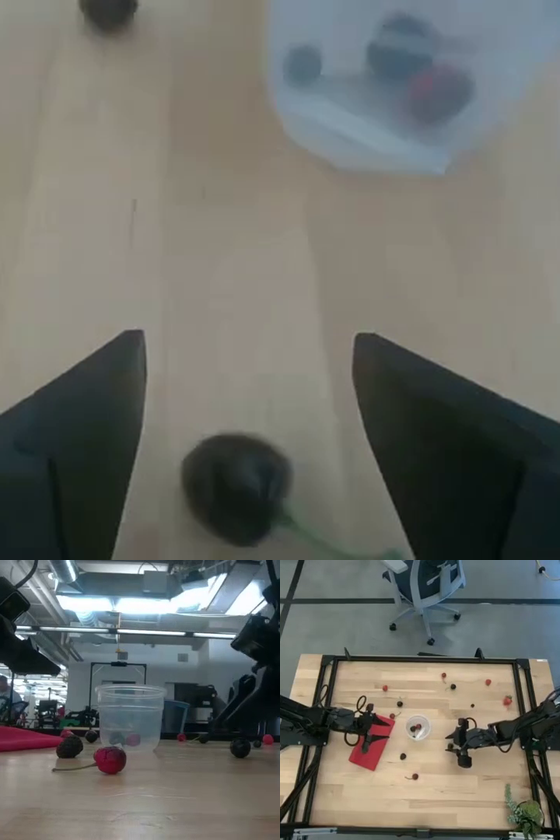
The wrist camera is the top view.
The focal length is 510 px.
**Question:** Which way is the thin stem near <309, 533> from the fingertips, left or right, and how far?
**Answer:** Right: 1.5 centimeters

